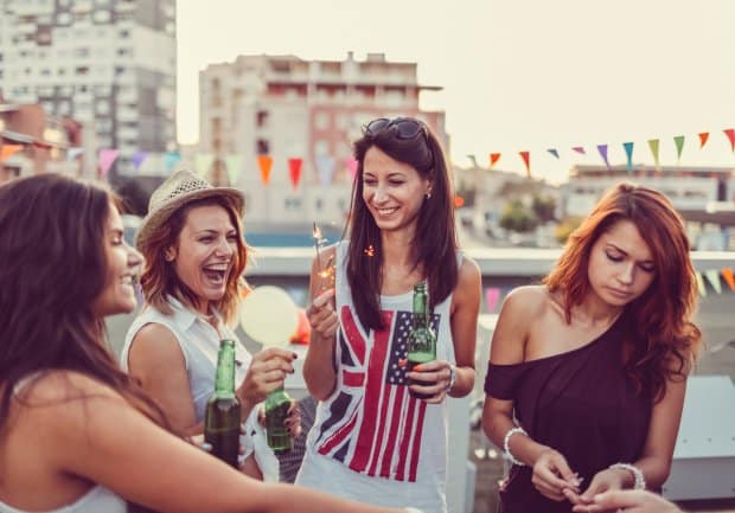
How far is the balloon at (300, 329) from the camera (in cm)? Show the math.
Edge pixels: (304, 310), (295, 345)
True size ≈ 17.0 cm
Apparent size = √((304 - 295)² + (345 - 310)²) = 36 px
Focal length ≈ 660 px
Depth = focal length · true size / apparent size = 660 · 17.0 / 36 = 311.7 cm
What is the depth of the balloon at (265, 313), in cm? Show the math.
Edge pixels: (268, 285), (268, 347)
True size ≈ 13.0 cm
Apparent size = 347 - 285 = 62 px
Depth = focal length · true size / apparent size = 660 · 13.0 / 62 = 138.4 cm
